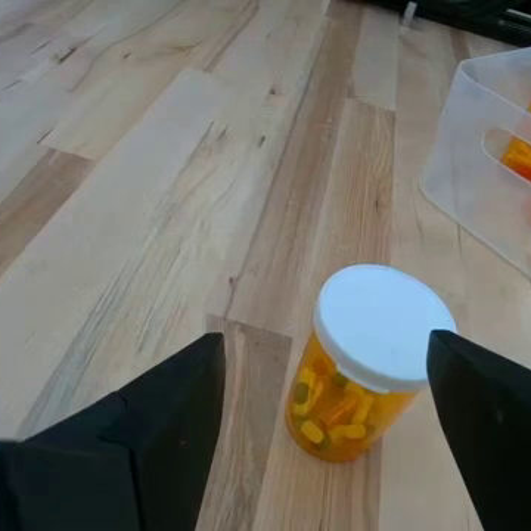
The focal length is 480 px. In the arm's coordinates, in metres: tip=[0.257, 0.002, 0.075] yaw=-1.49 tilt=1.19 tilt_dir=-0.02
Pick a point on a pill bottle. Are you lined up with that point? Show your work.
Pill bottle: at (362, 378)
Where the gripper would land if it went straight down: (258, 508)
Error right in the picture: about 0.019 m
Error up in the picture: about 0.015 m
Picture right, in the arm's axes = (cos(yaw), sin(yaw)) = (cos(-1.49), sin(-1.49)) = (0.081, -0.997)
Picture up, in the arm's axes = (-sin(yaw), cos(yaw)) = (0.997, 0.081)
Move = error right * picture right + error up * picture up = 0.019 * (0.081, -0.997) + 0.015 * (0.997, 0.081) = (0.016, -0.018) m
New position = tip + move = (0.257, 0.002) + (0.016, -0.018) = (0.273, -0.016) m
Distance to move = sqrt(0.016^2 + (-0.018)^2) = 0.024 m
Lined up (within 0.02 m)? 0.024 >= 0.02, so no
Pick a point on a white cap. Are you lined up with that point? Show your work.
White cap: at (381, 310)
Where the gripper would land if it went straight down: (258, 508)
Error right in the picture: about 0.025 m
Error up in the picture: about 0.038 m
Picture right, in the arm's axes = (cos(yaw), sin(yaw)) = (cos(-1.49), sin(-1.49)) = (0.081, -0.997)
Picture up, in the arm's axes = (-sin(yaw), cos(yaw)) = (0.997, 0.081)
Move = error right * picture right + error up * picture up = 0.025 * (0.081, -0.997) + 0.038 * (0.997, 0.081) = (0.040, -0.022) m
New position = tip + move = (0.257, 0.002) + (0.040, -0.022) = (0.297, -0.020) m
Distance to move = sqrt(0.040^2 + (-0.022)^2) = 0.046 m
Lined up (within 0.02 m)? 0.046 >= 0.02, so no
